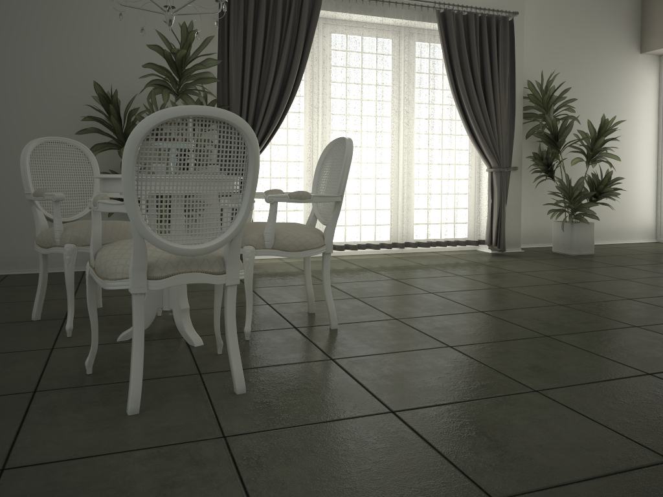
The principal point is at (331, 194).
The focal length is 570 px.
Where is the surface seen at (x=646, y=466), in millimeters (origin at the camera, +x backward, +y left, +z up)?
(-1628, -897, -776)

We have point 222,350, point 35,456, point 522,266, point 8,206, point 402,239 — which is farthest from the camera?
point 402,239

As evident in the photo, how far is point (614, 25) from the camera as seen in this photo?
24.2 ft

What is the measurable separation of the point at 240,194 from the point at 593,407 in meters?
1.49

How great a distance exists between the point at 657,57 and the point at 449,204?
3.91m

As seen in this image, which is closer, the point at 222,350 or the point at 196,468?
the point at 196,468

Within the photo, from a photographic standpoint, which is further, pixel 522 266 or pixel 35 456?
pixel 522 266

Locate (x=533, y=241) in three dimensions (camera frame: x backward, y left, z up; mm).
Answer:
(-7026, -2479, -581)

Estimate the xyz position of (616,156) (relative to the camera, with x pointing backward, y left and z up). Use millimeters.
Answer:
(-6402, -3187, 428)

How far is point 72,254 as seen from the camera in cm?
290

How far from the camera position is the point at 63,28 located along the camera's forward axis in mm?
4909

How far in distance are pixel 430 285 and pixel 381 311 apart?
1.02m

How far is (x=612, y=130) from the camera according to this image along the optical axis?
636 centimetres

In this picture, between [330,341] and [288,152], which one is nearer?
[330,341]

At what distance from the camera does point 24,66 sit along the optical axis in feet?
15.8

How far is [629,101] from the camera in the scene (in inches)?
295

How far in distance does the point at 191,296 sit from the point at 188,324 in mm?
1120

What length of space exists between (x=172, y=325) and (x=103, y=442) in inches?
55.4

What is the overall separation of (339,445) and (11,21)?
4.62 m

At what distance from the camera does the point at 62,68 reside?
16.1 feet

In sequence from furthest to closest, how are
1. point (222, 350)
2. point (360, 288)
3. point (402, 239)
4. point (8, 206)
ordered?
point (402, 239) → point (8, 206) → point (360, 288) → point (222, 350)

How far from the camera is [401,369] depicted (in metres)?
2.45

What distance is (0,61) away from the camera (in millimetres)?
4751
